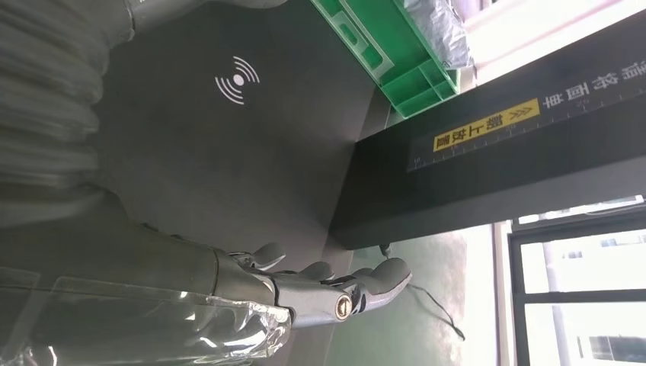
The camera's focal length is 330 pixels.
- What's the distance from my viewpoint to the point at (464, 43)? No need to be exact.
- Close to 47 cm.
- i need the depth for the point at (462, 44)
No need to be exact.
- Somewhere near 47 cm.
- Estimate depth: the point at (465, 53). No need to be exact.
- Estimated at 48 cm.
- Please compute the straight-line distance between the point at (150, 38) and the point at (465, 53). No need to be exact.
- Roughly 42 cm in a straight line.
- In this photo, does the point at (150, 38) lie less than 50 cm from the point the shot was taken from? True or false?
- True
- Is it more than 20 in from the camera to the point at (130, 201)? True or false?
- False
